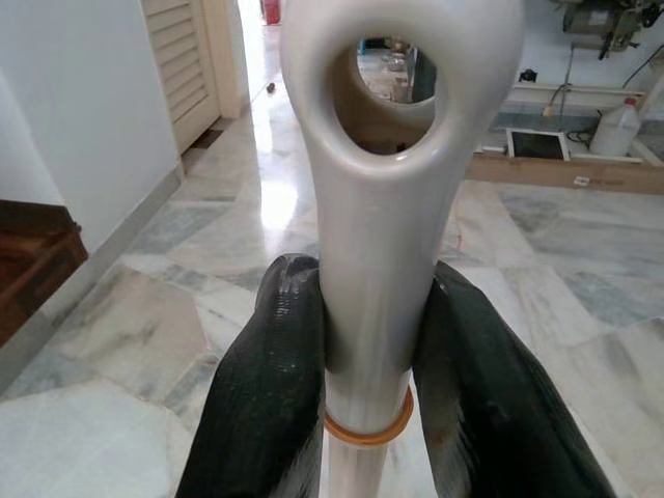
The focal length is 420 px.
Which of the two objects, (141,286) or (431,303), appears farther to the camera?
(141,286)

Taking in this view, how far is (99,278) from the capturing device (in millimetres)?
1176

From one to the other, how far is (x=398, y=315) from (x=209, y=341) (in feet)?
3.325

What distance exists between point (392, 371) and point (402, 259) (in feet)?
0.107

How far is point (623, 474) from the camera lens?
0.796m

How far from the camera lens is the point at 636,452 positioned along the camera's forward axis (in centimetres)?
82.6

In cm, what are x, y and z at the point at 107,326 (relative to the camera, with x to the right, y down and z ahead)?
(-56.7, 19.4, 104.6)

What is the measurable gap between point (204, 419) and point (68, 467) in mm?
954

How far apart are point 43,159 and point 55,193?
0.091 meters

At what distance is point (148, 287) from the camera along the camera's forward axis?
1.160 metres

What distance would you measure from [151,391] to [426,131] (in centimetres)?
99.2

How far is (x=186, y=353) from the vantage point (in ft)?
3.237

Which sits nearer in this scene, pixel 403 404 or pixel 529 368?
pixel 529 368

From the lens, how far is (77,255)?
3.575 ft

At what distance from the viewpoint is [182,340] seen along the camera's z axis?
3.328ft

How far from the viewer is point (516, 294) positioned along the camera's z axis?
3.805 feet

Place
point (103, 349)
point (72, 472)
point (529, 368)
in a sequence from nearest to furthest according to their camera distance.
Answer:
point (529, 368) → point (72, 472) → point (103, 349)

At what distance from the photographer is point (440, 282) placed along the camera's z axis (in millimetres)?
83

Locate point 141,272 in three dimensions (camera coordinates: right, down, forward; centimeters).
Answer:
(-55.7, 7.0, 121.2)

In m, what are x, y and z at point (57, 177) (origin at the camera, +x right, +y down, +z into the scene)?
(-0.664, -0.167, 1.006)

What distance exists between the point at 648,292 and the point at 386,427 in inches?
53.86

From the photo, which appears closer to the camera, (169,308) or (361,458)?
(361,458)

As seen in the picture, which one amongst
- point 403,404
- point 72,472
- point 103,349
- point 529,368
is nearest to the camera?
point 529,368
